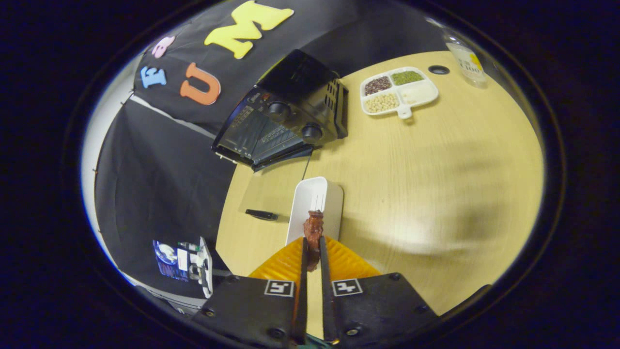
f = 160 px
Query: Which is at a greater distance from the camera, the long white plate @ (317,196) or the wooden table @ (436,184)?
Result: long white plate
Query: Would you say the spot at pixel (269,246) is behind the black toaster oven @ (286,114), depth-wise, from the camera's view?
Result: yes
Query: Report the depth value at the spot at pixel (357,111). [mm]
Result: 313
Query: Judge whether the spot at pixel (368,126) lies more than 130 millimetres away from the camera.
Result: yes
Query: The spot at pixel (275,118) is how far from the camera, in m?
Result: 0.229
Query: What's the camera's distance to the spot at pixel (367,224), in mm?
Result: 210
